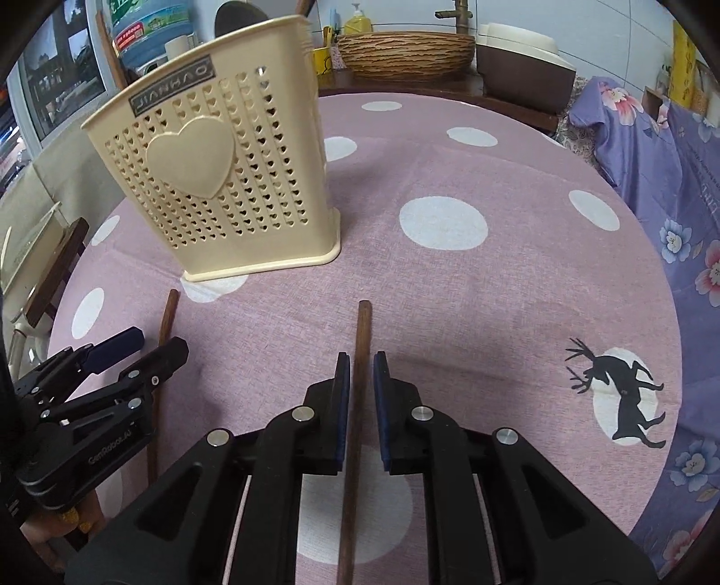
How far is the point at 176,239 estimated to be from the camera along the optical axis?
0.163 m

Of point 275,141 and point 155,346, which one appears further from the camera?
point 155,346

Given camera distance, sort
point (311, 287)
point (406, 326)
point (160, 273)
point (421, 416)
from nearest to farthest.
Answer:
point (421, 416) < point (406, 326) < point (311, 287) < point (160, 273)

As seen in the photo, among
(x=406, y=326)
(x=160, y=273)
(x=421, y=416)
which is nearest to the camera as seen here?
(x=421, y=416)

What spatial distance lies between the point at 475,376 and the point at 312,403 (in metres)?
0.091

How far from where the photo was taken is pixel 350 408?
0.131m

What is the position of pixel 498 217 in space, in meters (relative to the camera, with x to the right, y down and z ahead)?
(0.115, -0.061, 0.205)

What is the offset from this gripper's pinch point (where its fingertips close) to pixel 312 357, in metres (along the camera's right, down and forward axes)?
(-0.028, 0.001, 0.021)

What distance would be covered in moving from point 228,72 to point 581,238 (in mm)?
277

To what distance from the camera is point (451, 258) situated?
0.183m

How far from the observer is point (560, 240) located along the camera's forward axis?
7.26 inches

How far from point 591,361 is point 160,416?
27.6cm

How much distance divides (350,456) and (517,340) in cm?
11.2

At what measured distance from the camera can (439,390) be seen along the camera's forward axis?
0.433ft

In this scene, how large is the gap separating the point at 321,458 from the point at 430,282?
0.132 meters

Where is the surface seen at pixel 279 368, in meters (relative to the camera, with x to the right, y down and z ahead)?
(-0.046, 0.044, 0.148)

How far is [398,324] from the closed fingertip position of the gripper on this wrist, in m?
0.039

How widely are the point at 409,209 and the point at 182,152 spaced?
0.566 feet

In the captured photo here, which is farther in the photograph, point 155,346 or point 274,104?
point 155,346

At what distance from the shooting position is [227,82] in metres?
0.086

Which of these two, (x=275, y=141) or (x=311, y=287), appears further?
(x=311, y=287)

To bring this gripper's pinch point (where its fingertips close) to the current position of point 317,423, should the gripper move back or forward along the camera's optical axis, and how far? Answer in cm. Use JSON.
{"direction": "back", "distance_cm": 5.4}

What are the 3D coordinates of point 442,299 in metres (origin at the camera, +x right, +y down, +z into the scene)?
(0.050, 0.006, 0.164)

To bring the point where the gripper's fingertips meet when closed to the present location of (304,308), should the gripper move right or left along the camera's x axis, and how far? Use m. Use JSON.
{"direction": "left", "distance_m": 0.036}

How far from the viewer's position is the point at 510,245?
0.608ft

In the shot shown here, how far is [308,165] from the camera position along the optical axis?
0.436ft

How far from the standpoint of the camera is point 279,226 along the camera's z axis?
16.5 centimetres
